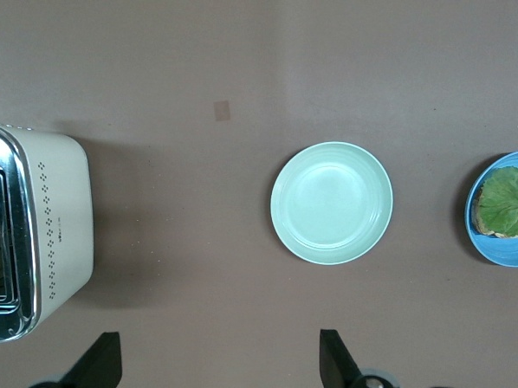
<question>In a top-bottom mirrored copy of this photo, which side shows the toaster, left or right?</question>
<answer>Left.</answer>
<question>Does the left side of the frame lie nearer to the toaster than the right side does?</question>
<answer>Yes.</answer>
